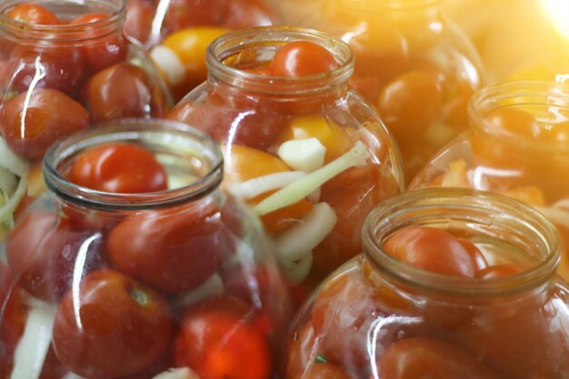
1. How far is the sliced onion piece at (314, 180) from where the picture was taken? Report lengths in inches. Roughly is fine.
around 27 inches
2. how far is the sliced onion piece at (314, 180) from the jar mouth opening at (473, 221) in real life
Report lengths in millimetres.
around 106 millimetres
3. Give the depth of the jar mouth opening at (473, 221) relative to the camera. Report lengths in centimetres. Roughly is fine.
around 62 centimetres
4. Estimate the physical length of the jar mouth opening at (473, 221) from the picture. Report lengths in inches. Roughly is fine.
around 4 inches
